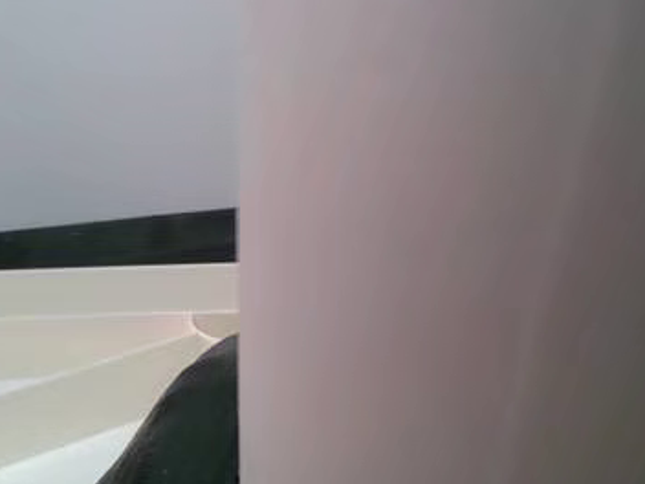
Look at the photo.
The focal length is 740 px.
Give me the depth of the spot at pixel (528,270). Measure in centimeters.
5.0 cm
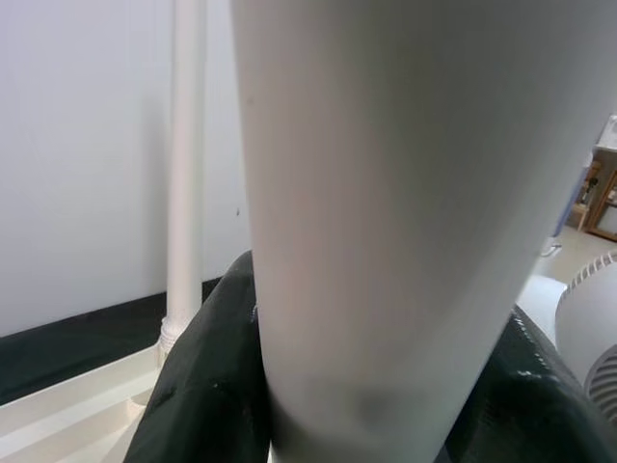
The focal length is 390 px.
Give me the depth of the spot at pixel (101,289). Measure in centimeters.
47.5 cm
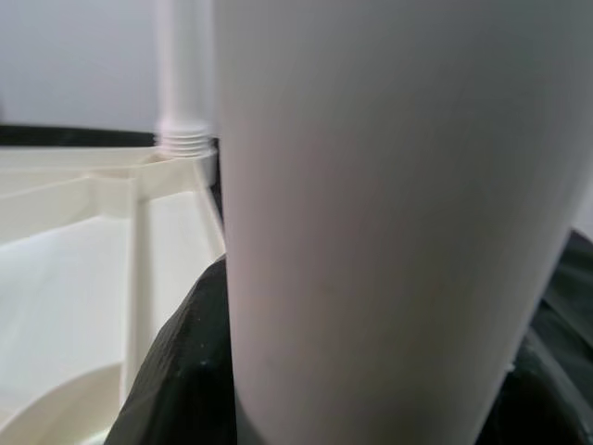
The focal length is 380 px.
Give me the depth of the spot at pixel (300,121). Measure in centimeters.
4.5 cm
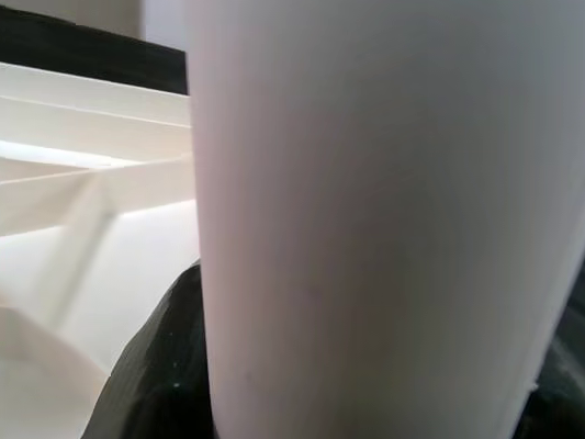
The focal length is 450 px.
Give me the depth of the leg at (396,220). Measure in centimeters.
4.6 cm
